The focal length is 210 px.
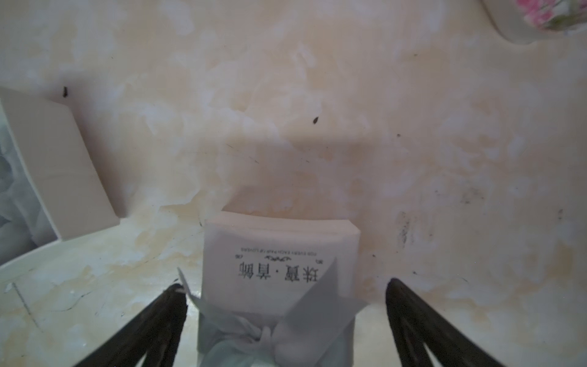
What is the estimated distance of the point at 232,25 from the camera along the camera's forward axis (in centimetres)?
12.7

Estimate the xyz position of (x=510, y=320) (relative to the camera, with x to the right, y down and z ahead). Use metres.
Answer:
(0.130, 0.078, 0.119)

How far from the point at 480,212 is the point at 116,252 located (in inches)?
8.63

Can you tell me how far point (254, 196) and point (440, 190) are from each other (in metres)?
0.111

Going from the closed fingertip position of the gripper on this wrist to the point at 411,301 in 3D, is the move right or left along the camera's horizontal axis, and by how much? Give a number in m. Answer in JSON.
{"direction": "right", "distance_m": 0.051}

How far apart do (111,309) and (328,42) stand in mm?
201

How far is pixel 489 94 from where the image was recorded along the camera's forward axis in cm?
12.2

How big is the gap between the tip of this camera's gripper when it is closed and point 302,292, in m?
0.007

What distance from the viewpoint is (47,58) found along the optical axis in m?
0.129

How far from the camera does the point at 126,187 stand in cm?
12.6

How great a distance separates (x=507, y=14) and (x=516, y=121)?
0.056m

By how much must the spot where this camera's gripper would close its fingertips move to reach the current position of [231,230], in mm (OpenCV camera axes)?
(-27, -27, 4)

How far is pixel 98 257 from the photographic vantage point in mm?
126

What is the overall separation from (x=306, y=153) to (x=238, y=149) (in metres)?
0.041

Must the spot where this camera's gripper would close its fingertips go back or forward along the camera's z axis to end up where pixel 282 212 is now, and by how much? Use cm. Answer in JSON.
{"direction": "forward", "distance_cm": 2.8}

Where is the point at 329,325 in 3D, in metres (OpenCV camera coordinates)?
(0.020, 0.063, 0.093)

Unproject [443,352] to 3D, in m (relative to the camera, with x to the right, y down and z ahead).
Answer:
(0.050, 0.051, 0.065)

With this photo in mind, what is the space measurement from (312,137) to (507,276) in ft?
0.448

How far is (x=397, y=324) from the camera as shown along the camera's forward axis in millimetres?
90

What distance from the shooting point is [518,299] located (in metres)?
0.119

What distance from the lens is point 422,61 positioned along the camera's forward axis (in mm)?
124

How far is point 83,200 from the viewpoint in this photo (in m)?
0.109
